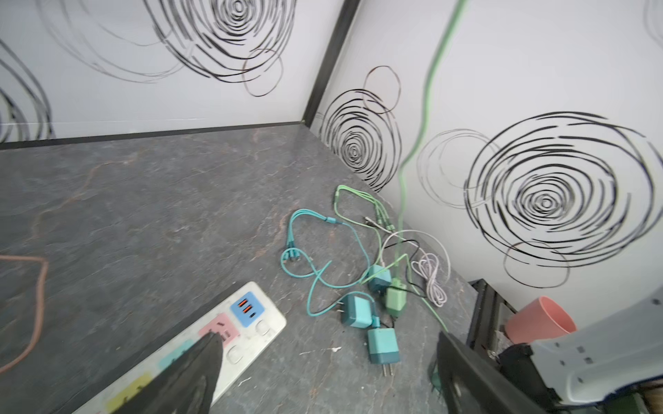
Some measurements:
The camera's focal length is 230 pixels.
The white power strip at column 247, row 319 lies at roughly 30.0 centimetres from the camera.
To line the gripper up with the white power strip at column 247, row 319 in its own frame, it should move 10.4 centimetres left and 16.6 centimetres down.
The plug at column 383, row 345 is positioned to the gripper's right.
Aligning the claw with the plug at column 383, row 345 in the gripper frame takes 8.6 centimetres right and 24.7 centimetres down.
